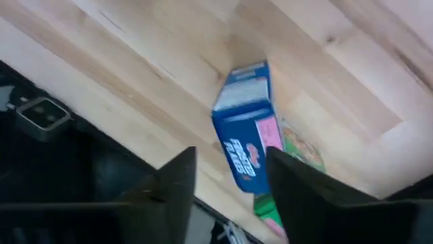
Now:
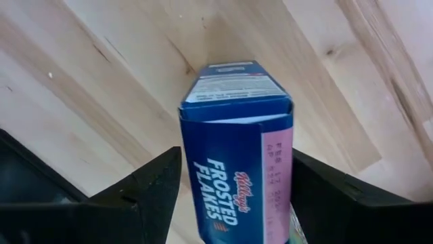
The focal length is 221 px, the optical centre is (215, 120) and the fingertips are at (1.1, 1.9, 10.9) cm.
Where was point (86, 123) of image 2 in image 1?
[156, 124]
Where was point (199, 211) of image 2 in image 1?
[232, 169]
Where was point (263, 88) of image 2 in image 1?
[258, 95]
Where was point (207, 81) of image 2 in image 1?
[227, 91]
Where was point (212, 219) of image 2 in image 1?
[241, 174]
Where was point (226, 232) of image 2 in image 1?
[250, 180]
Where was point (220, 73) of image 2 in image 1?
[238, 80]
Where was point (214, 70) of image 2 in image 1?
[234, 78]
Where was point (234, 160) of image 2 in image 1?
[244, 137]
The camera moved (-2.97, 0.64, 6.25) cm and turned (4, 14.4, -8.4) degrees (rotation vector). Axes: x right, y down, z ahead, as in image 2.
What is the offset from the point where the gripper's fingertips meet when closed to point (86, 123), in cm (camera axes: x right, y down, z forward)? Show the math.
In image 1: (156, 124)
Lens distortion: small
With the camera's turn undone = (156, 124) rotated by (-4, -14.4, 8.4) degrees = (90, 127)
Parallax in x = 90 - 86 = 4 px, too small to triangulate
Estimated depth ~ 21.3 cm
Right of the camera = (x - centre x) * depth / focal length = (86 - 215) * 21.3 / 221 = -12.4 cm
Down from the camera = (y - centre y) * depth / focal length = (123 - 120) * 21.3 / 221 = 0.3 cm
From the fingertips = (right, down, depth) - fingertips = (-12.4, 0.3, 21.3) - (1.1, 1.9, 10.9) = (-13.5, -1.6, 10.4) cm
Between the fingers? no
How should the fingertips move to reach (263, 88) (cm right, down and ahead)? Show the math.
In image 1: (258, 95)
Lens distortion: small
With the camera's turn undone = (258, 95) rotated by (-4, -14.4, 8.4) degrees = (204, 113)
Parallax in x = 204 - 263 = -59 px
Pixels from centre = 204 - 215 = -11 px
Depth = (focal length * move right - pixels from centre * move ahead) / parallax = (221 * (-2.97) - (-11) * 6.25) / (-59) = (-656.37 - (-68.75)) / (-59) = -587.62 / (-59) = 10.0 cm
Right of the camera = (x - centre x) * depth / focal length = (263 - 215) * 10.0 / 221 = 2.2 cm
Down from the camera = (y - centre y) * depth / focal length = (88 - 120) * 10.0 / 221 = -1.4 cm
From the fingertips = (right, down, depth) - fingertips = (2.2, -1.4, 10.0) - (1.1, 1.9, 10.9) = (1.1, -3.3, -0.9) cm
Between the fingers? no
